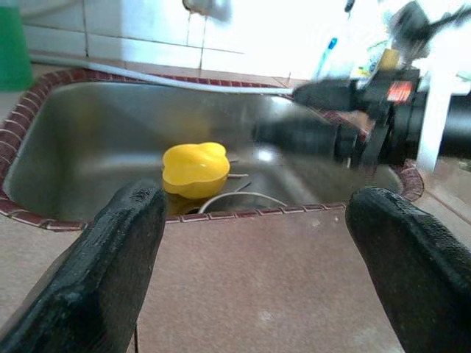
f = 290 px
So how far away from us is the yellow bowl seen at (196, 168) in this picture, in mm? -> 471 millimeters
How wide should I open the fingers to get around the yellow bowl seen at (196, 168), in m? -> 0.107 meters
